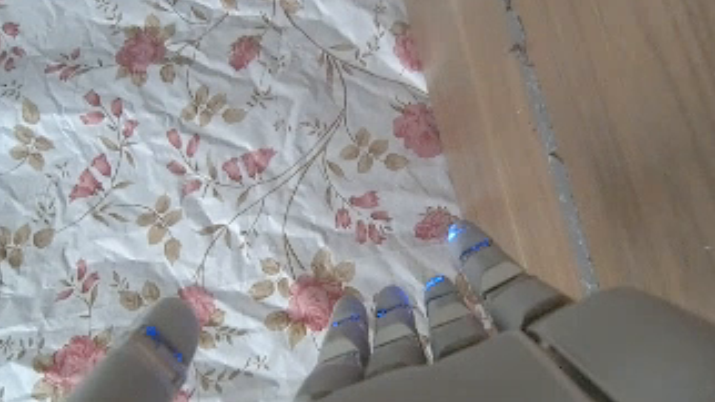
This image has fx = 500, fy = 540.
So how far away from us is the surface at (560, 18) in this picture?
approximately 23.2 centimeters
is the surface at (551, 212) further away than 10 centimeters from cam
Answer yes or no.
yes
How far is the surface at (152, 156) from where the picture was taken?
approximately 53.8 centimeters
